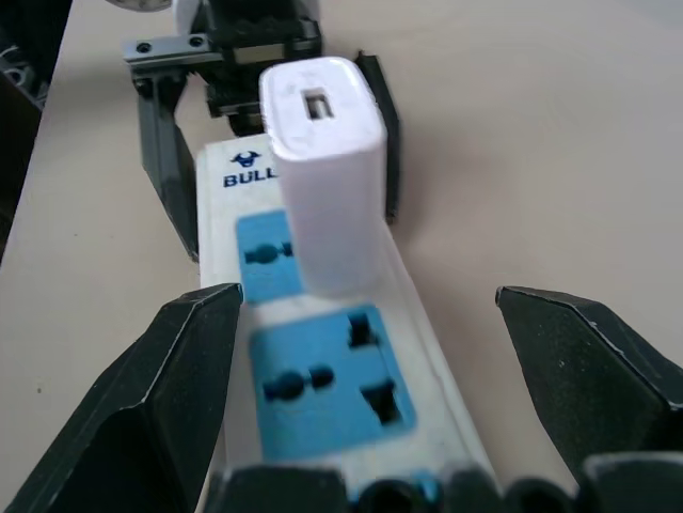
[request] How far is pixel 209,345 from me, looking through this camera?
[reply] Looks like 8cm.
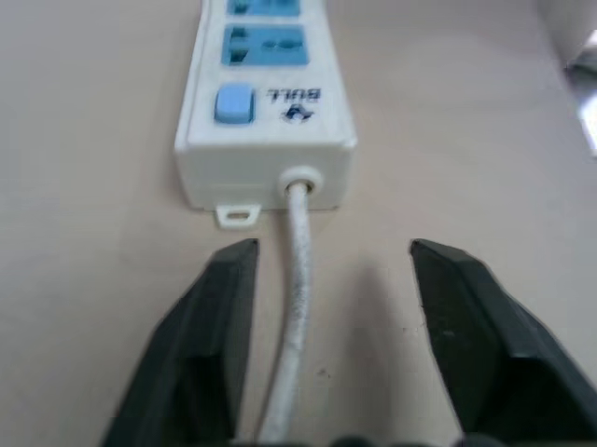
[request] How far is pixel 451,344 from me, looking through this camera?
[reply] Looks like 8cm.
